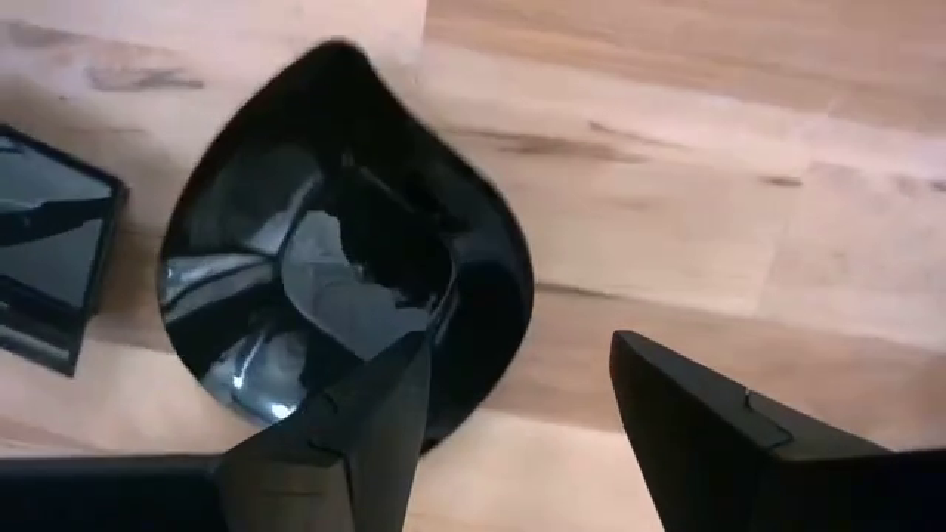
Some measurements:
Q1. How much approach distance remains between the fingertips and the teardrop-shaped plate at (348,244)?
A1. 0.6 inches.

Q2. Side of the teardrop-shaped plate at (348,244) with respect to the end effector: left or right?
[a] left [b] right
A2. a

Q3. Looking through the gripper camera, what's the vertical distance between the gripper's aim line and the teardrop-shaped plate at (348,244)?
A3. 0.8 inches up.

